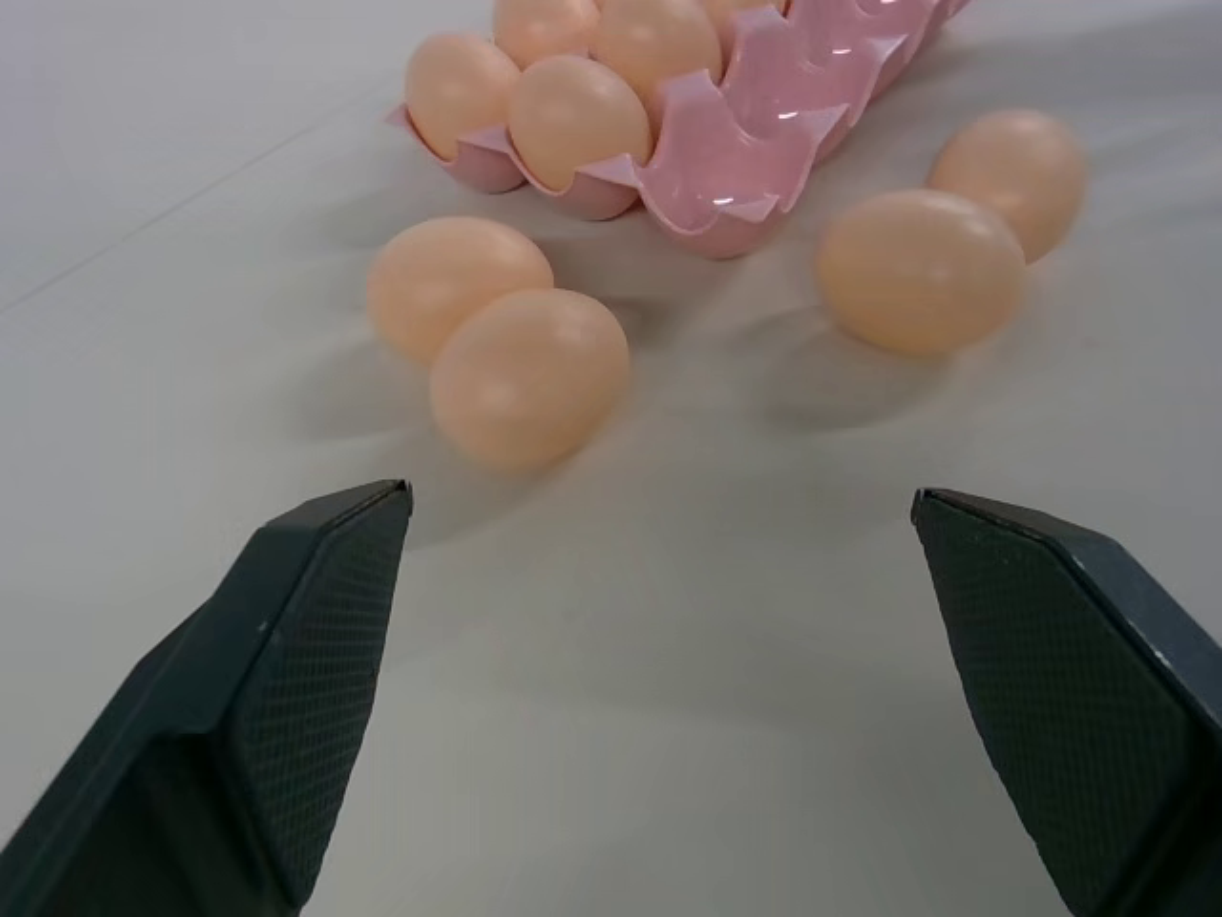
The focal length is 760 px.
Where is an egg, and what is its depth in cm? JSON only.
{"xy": [1016, 161], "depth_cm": 19.2}
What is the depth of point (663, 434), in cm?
18.4
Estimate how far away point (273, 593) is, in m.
0.067
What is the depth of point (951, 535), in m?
0.094
